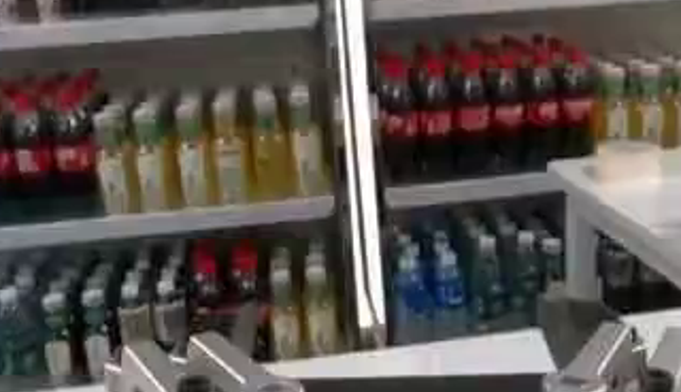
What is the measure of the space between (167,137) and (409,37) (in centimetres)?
58.2

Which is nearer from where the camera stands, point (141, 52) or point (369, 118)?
point (369, 118)

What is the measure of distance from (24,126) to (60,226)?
19.4 cm

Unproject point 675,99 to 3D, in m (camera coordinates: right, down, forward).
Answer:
(0.679, -0.195, 1.375)

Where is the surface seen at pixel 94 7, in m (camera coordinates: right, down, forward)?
(-0.452, -0.348, 1.314)

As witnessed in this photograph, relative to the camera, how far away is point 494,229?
1.489 meters

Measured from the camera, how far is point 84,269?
1.536m

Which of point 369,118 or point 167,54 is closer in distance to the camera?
point 369,118

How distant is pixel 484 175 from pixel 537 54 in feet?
0.920

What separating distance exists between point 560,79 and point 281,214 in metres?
0.607

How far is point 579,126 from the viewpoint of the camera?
54.33 inches

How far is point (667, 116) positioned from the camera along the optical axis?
4.520 feet

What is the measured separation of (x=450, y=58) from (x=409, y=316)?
1.703 ft

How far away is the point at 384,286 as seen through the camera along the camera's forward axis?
1355mm

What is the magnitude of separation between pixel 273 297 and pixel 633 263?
2.441 feet

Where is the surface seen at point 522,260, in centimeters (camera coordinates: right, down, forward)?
(37.1, 13.1, 141.6)

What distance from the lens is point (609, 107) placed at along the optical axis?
136.8 cm

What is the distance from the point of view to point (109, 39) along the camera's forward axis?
4.202ft

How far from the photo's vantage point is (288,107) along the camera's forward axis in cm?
137.5

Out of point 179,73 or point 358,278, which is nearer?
point 358,278

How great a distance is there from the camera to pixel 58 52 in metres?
1.573
